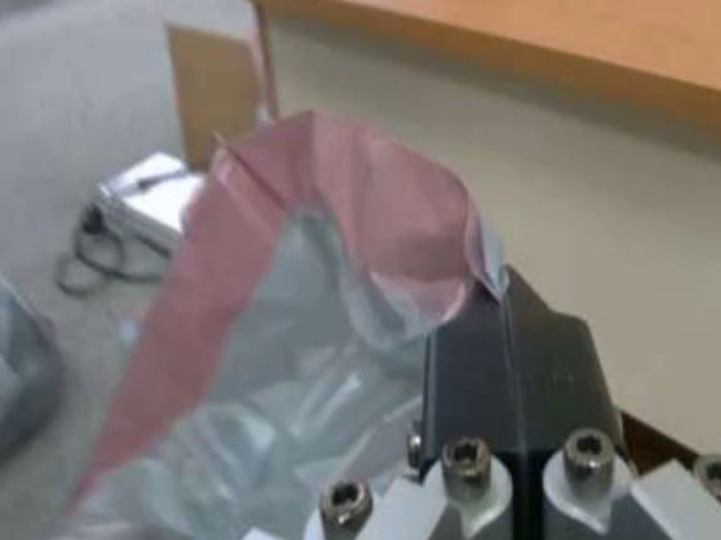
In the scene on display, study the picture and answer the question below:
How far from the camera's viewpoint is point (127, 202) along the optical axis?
4.056 ft

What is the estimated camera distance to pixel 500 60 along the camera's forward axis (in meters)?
0.325

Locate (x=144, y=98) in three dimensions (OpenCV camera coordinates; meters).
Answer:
(-0.542, -0.331, 1.670)

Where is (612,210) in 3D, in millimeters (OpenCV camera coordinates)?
(138, -24, 323)

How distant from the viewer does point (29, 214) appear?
4.395 feet

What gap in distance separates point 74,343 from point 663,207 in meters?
0.922

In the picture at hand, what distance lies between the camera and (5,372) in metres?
0.799

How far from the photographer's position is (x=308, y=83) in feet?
1.538

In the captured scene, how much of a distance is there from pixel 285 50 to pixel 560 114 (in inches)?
8.99

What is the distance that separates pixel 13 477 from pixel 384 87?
25.92 inches

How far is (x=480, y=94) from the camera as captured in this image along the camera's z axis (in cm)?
35.8

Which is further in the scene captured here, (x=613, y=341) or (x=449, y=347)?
(x=613, y=341)

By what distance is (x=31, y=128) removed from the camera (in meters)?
1.649

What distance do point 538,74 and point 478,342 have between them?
0.718 ft

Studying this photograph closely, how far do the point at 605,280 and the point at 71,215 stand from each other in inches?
47.01

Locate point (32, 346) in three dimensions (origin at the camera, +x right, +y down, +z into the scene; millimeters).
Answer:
(-398, 69, 831)

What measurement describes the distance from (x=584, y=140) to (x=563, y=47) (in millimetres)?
41

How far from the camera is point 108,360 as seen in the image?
96.1cm

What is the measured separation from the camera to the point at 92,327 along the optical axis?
3.374 feet
